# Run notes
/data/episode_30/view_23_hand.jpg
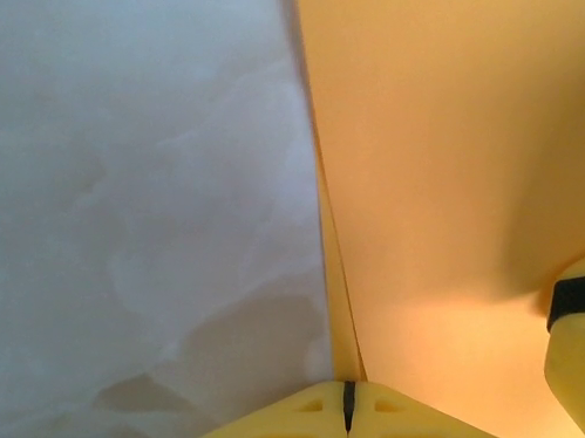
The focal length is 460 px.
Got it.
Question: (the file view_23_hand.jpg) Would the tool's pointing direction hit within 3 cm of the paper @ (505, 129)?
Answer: No

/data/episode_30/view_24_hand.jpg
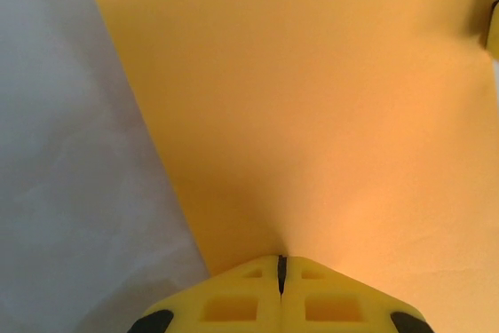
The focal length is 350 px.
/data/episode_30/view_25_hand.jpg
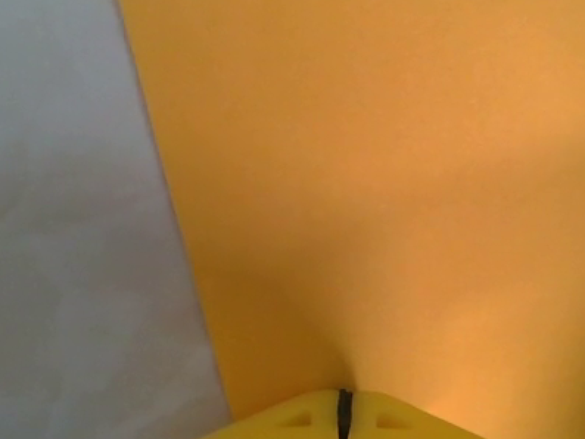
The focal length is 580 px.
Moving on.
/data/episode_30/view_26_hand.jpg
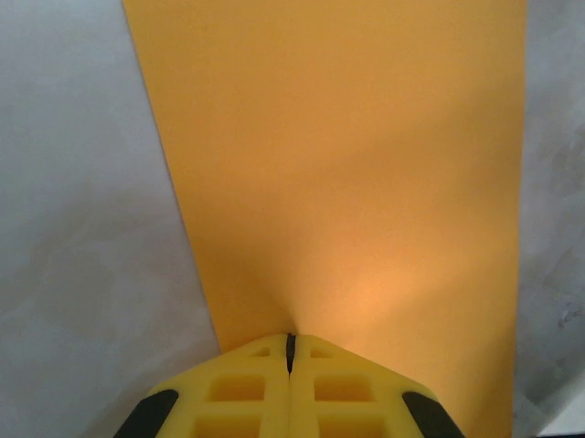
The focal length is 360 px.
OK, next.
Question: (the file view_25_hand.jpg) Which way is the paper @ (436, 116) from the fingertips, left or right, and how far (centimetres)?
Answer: 1.3 right

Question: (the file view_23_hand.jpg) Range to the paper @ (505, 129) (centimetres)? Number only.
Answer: 8.7

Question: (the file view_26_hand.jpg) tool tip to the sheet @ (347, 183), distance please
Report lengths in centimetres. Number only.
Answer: 4.6

